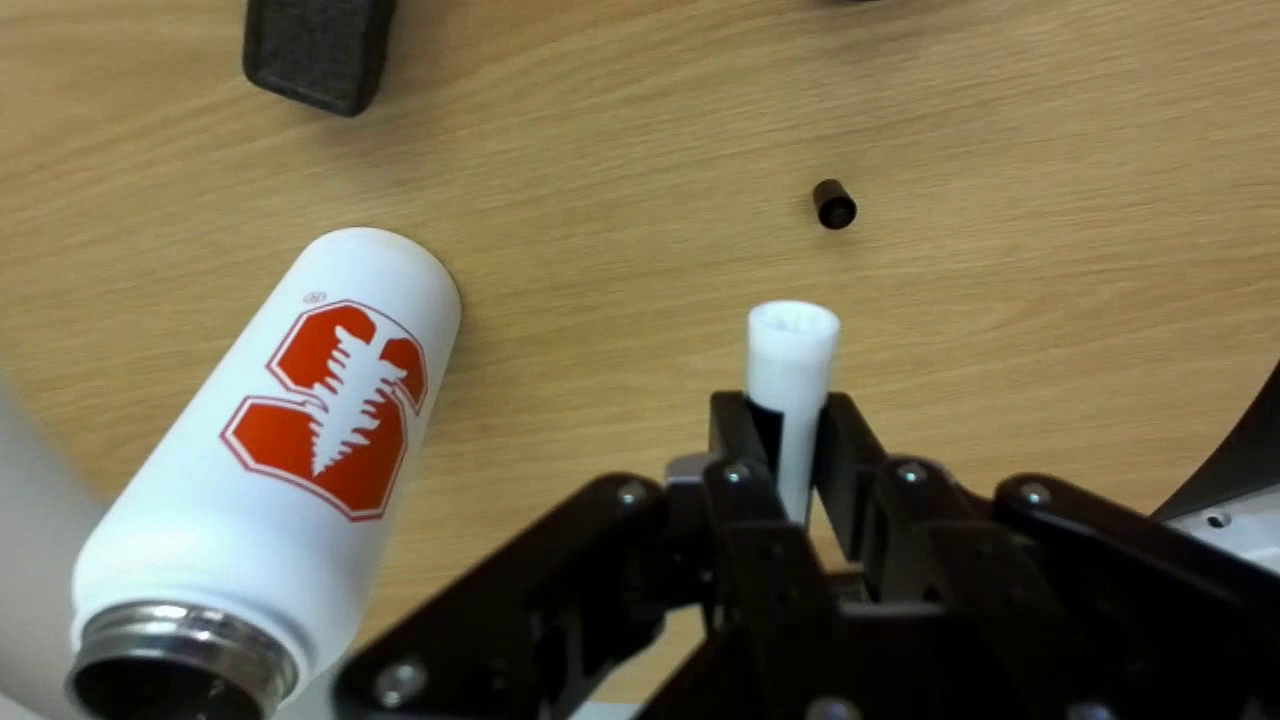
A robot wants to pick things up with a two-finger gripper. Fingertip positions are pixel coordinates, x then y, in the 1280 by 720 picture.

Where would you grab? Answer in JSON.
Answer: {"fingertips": [[794, 216], [865, 176]]}

